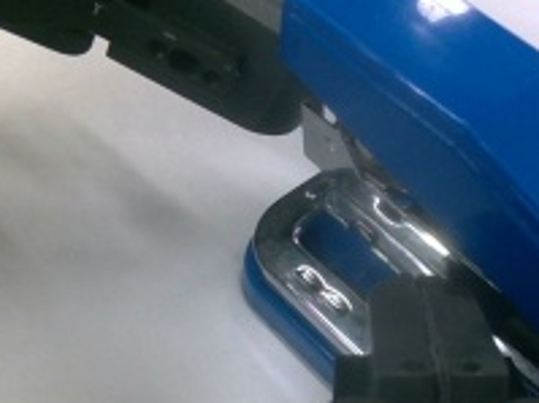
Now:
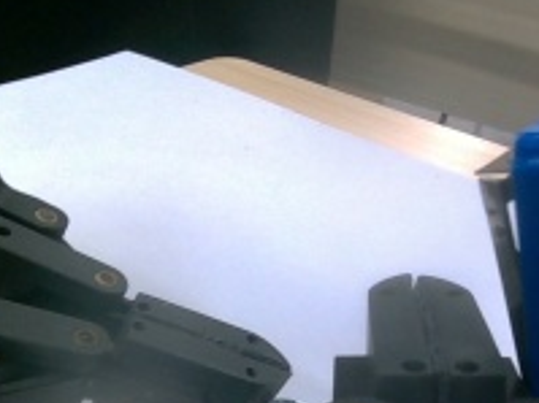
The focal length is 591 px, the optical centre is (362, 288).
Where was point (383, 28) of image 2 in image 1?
out of view
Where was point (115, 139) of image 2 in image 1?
out of view
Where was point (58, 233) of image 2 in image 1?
out of view
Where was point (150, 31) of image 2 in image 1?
out of view
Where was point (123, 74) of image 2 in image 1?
out of view
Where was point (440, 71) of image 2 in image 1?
out of view
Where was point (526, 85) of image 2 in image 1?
out of view
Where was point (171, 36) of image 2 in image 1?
out of view
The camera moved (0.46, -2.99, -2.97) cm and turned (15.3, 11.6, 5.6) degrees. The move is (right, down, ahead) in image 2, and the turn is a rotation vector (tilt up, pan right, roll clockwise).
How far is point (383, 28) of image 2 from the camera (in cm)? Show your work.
Same point in image 1: out of view, so can't triangulate
Depth by eye ≈ 143.2 cm
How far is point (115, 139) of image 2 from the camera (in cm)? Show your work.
Same point in image 1: out of view, so can't triangulate
Depth by eye ≈ 33.5 cm
